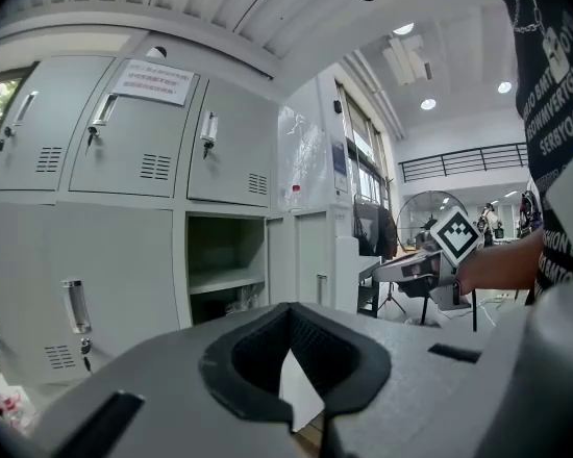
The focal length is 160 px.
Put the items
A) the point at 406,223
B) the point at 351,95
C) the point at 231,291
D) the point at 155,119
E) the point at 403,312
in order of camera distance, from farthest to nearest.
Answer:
the point at 406,223, the point at 351,95, the point at 403,312, the point at 231,291, the point at 155,119

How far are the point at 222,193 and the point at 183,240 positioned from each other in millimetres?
162

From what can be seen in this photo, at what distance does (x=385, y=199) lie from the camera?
406.7 centimetres

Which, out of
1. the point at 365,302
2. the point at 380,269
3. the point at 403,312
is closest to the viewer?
the point at 380,269

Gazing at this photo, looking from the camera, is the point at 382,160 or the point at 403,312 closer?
the point at 403,312

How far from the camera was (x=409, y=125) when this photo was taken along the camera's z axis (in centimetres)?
393.1

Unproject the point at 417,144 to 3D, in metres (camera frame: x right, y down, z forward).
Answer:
(4.342, -2.811, 3.947)

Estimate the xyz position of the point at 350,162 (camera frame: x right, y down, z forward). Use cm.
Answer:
(120.1, -124.1, 270.1)

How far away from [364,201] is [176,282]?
204.8 cm

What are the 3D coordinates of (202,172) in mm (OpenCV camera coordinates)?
(-220, -149, 371)

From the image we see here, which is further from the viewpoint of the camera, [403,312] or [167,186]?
[403,312]

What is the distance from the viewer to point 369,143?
142.95 inches

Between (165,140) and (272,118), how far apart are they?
40.0cm

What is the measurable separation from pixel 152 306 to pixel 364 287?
167.1 centimetres

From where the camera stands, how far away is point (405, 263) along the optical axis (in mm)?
221

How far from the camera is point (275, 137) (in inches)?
21.49

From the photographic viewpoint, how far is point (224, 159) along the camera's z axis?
1.354ft

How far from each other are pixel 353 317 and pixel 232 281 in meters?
0.477

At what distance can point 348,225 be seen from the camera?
5.869ft

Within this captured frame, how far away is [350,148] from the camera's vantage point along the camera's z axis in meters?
2.610

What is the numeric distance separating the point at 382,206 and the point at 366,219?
285mm

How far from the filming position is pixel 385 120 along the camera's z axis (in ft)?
12.967

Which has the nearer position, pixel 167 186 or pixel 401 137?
pixel 167 186
